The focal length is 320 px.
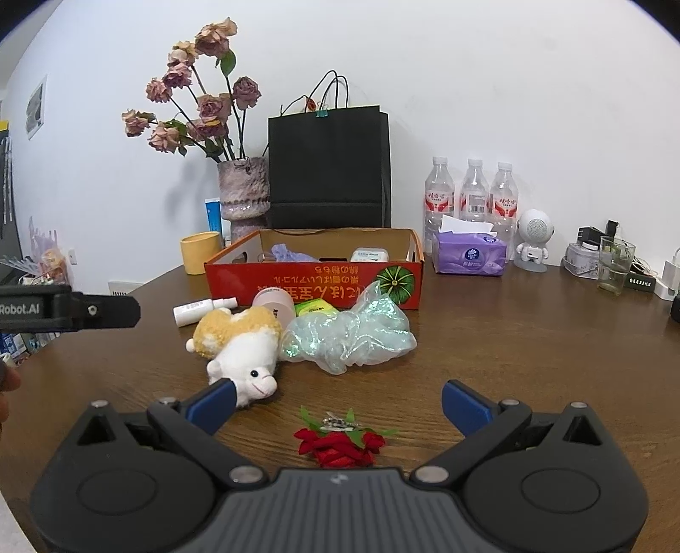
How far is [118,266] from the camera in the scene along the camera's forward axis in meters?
1.124

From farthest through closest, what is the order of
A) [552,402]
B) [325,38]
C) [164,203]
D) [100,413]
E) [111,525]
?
[164,203]
[325,38]
[552,402]
[100,413]
[111,525]

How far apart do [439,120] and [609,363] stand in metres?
0.591

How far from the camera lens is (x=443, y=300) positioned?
476mm

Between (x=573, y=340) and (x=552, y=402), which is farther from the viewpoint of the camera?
(x=573, y=340)

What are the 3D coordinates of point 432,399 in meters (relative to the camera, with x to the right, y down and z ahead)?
(0.085, 0.086, 0.278)

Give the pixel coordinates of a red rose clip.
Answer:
(338, 445)

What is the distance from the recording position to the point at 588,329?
364 mm

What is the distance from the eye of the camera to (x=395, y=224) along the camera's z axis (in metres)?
0.738

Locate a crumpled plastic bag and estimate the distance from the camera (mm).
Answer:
(349,336), 303 mm

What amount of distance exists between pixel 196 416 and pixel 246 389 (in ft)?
0.576

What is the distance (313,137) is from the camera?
59.0cm

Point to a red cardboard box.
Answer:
(315, 283)

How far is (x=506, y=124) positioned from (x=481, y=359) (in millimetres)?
559

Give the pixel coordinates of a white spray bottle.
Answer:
(200,310)

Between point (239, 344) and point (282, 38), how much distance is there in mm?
793

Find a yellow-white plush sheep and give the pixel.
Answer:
(242,349)

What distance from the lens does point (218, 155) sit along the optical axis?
65.2cm

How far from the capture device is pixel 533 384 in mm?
280

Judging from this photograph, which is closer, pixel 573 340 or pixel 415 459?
pixel 415 459

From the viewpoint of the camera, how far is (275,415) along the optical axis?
0.883 ft

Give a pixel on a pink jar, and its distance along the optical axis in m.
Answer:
(274, 302), 0.357 m

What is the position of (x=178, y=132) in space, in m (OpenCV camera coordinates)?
(-0.371, -0.401, 0.574)
